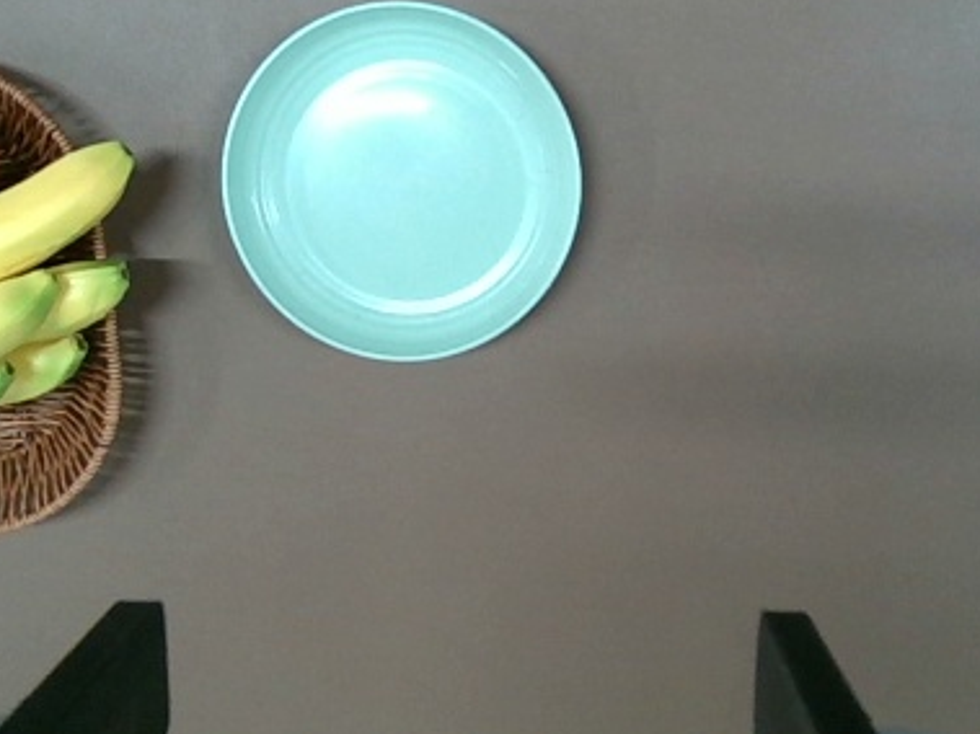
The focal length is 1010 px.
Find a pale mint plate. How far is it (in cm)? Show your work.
Position in the image: (402, 171)
Edge pixels: (402, 1), (402, 360)
Apparent size = 360 - 1 = 359 px
True size ≈ 19.9 cm
Distance from the camera = focal length * true size / apparent size = 1010 * 19.9 / 359 = 56.0 cm
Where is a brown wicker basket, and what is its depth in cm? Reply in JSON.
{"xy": [6, 469], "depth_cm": 59.9}
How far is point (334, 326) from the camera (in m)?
0.575
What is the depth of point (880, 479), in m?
0.605
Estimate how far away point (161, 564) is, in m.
0.623
